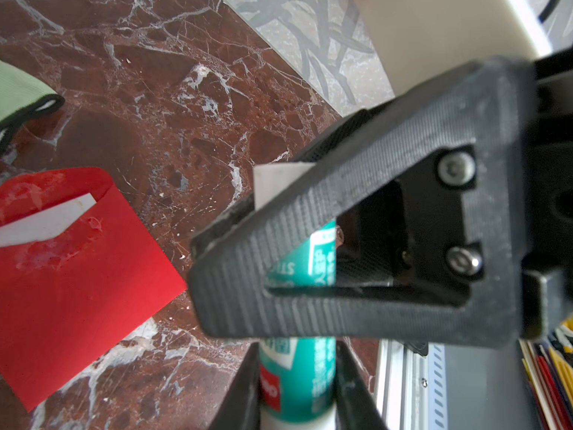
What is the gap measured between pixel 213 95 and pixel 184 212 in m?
0.170

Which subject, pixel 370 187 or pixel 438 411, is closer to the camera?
pixel 370 187

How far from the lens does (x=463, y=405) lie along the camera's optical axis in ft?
1.155

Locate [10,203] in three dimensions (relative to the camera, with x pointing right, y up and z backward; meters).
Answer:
(-0.183, 0.007, -0.176)

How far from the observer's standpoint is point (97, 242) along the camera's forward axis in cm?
20.7

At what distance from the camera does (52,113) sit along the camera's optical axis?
0.231 m

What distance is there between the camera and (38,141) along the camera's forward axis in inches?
8.58

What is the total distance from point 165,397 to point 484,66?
0.251 m

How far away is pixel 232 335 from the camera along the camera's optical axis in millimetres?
54

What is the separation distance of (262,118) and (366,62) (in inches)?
11.22

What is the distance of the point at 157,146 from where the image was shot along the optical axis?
0.271m

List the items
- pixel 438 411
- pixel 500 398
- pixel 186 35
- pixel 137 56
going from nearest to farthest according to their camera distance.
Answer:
pixel 137 56 < pixel 438 411 < pixel 186 35 < pixel 500 398

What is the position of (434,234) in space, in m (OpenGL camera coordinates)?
(0.039, -0.005, -0.064)

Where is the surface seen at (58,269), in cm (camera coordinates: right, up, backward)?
(-16.3, -3.7, -18.9)

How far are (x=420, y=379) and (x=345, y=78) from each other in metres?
0.529

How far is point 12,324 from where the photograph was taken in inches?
6.65

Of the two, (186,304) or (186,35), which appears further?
(186,35)

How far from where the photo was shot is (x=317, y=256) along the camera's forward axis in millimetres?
64

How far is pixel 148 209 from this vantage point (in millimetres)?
242

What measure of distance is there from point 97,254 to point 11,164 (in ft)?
0.297

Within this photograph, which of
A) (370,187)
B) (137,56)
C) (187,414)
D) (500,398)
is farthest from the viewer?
(500,398)

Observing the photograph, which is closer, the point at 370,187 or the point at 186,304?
the point at 370,187

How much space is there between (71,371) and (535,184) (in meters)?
0.256
